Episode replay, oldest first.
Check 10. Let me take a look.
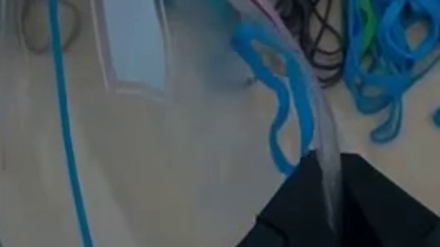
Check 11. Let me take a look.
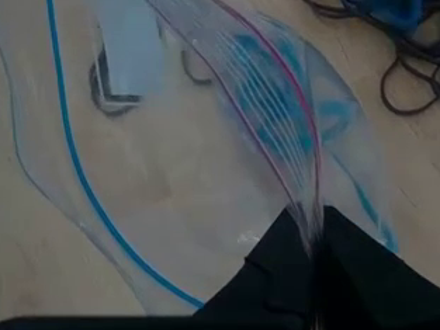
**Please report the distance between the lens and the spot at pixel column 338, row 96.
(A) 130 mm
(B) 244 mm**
B

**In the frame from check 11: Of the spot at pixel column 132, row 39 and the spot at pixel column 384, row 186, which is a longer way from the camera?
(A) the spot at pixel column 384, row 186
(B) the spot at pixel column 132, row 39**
B

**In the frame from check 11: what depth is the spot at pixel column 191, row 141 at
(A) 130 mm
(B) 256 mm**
B

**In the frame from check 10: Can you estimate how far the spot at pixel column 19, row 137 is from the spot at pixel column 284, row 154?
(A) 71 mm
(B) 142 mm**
B

